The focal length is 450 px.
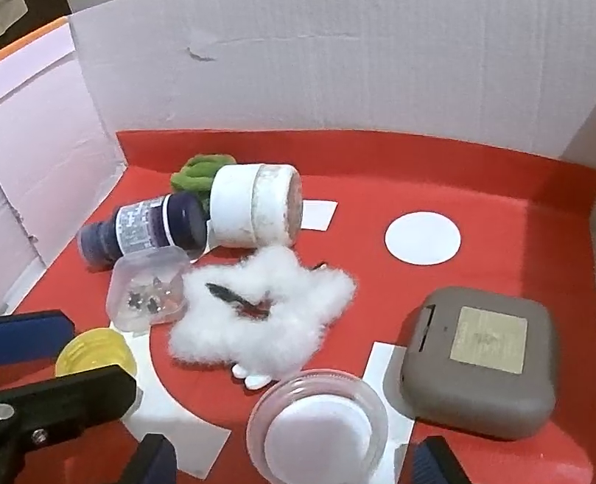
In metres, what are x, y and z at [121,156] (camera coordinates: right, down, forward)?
(-0.108, -0.056, 0.265)

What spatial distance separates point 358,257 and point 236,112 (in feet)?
0.32

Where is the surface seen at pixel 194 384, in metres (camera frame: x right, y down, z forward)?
(-0.037, 0.049, 0.151)

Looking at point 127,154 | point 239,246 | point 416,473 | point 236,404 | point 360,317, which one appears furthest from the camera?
point 127,154

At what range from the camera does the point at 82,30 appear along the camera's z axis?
8.28 inches

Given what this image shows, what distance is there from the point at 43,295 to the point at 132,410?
0.311 ft

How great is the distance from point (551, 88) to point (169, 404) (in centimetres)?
19.1

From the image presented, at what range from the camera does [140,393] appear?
0.489 feet

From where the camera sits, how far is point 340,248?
0.19 metres

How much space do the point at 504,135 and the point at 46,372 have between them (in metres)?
0.22

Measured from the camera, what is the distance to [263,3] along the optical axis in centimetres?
18.4

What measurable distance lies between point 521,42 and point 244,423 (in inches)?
6.92

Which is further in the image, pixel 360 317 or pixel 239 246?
pixel 239 246

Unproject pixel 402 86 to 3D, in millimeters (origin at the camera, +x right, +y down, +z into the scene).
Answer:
(45, -69, 187)

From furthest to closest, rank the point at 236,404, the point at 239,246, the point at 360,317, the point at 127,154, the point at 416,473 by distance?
1. the point at 127,154
2. the point at 239,246
3. the point at 360,317
4. the point at 236,404
5. the point at 416,473

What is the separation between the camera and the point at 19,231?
0.672 feet

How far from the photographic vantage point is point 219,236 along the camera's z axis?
0.18 meters

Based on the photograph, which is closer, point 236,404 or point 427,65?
point 236,404

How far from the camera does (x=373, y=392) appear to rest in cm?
13.9

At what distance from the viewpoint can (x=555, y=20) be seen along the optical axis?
0.461ft

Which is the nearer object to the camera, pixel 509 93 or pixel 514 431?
pixel 514 431

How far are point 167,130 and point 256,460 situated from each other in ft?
0.60

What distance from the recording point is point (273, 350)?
136 millimetres
